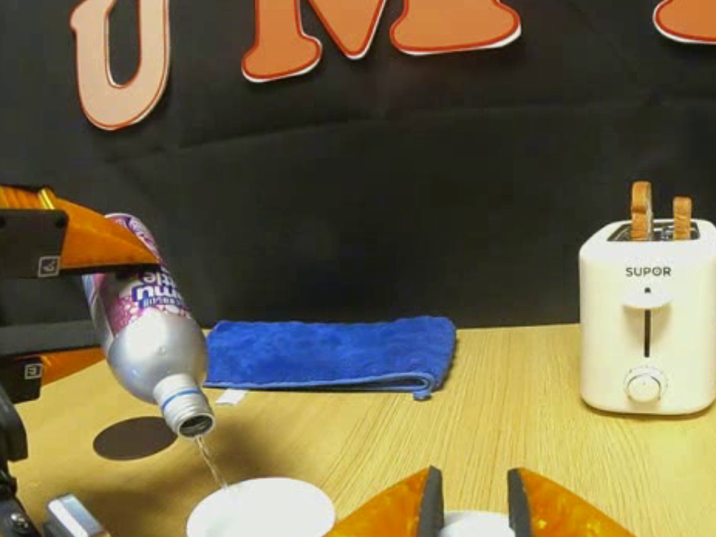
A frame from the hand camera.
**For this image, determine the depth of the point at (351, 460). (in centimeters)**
It's 38.8 centimeters away.

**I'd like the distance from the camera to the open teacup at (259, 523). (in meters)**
Its depth is about 0.228 meters.

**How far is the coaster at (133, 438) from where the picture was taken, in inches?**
Somewhere near 17.7 inches.

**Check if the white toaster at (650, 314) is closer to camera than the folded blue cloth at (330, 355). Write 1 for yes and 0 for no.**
1

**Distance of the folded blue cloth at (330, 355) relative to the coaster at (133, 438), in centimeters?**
Somewhere around 26.3 centimeters.

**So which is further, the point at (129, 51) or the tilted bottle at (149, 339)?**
The farther one is the point at (129, 51).

